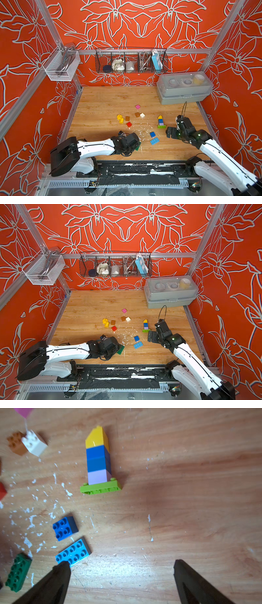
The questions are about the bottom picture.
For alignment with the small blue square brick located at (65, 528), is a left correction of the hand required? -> Yes.
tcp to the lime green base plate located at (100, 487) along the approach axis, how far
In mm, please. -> 105mm.
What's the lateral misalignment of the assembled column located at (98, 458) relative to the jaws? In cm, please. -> 4.0cm left.
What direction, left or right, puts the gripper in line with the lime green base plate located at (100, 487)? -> Left.
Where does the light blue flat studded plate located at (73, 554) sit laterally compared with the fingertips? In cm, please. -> 8.9cm left.
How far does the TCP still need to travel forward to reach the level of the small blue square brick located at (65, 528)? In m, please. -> 0.092m.
